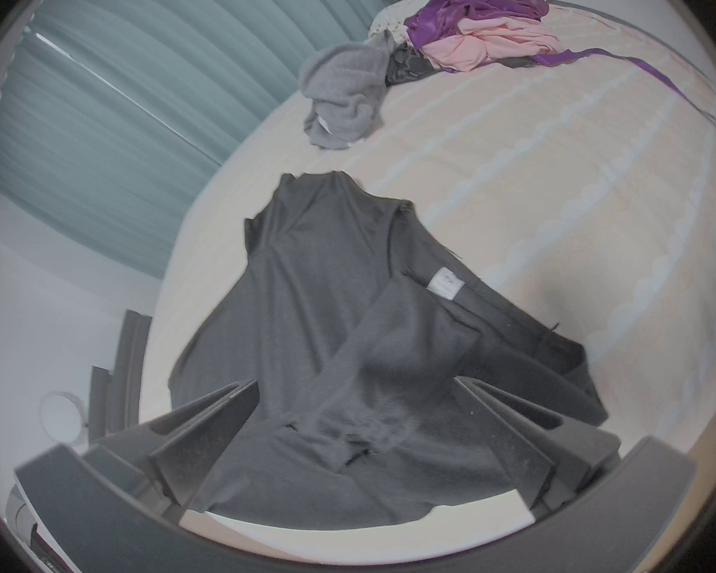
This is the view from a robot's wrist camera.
sensor-to-point x=192, y=170 distance (inches) = 46
sensor-to-point x=311, y=296 distance (inches) = 8
sensor-to-point x=324, y=193 distance (inches) = 10
sensor-to-point x=306, y=288 distance (inches) = 9
sensor-to-point x=489, y=343 distance (inches) = 5
sensor-to-point x=219, y=374 distance (inches) = 10
